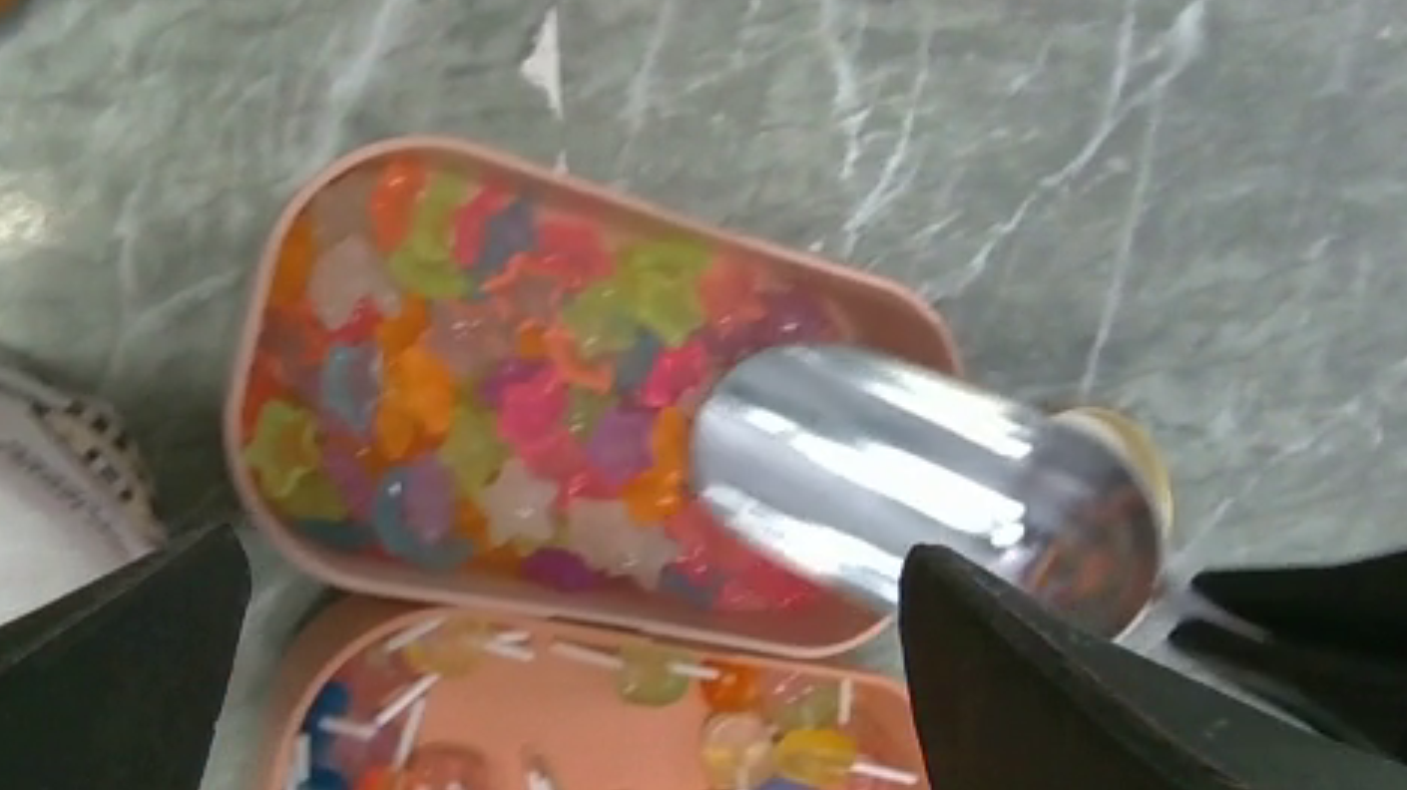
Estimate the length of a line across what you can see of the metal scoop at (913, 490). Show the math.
Real size: about 11.4 cm
Edges: (695, 434), (1162, 554)
Size in the image = sqrt((1162 - 695)^2 + (554 - 434)^2) = 482 px
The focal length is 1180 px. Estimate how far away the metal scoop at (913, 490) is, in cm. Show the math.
Distance from the camera = focal length * real size / size in the image = 1180 * 11.4 / 482 = 27.9 cm
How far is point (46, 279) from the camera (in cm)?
26.4
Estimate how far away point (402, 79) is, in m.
0.291
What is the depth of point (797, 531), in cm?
29.0
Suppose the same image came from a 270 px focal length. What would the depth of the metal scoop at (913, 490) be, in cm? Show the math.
Distance from the camera = focal length * real size / size in the image = 270 * 11.4 / 482 = 6.4 cm
